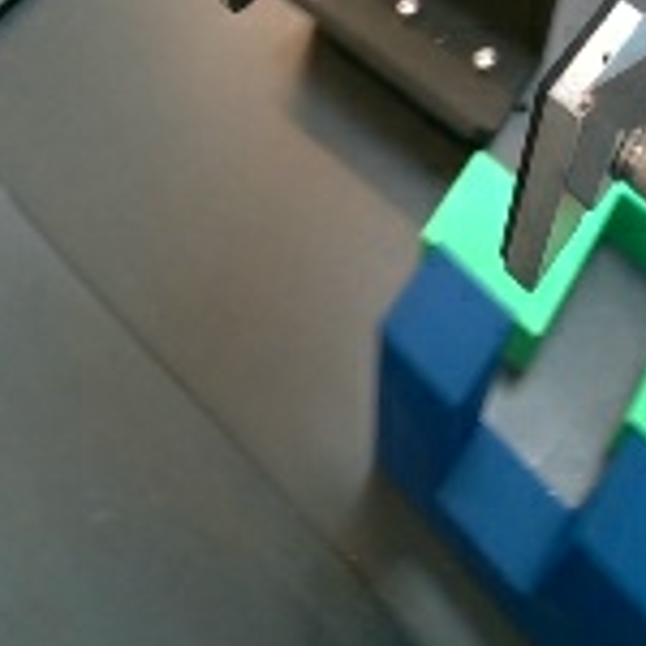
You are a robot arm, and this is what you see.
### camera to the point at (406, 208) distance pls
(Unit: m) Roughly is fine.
around 0.34 metres

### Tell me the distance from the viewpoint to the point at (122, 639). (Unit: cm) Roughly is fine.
around 21 centimetres

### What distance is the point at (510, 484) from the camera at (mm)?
around 251 millimetres

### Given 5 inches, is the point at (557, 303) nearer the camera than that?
no

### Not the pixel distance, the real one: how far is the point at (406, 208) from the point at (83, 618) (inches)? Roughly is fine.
around 8 inches

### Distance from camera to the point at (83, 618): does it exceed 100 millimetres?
yes

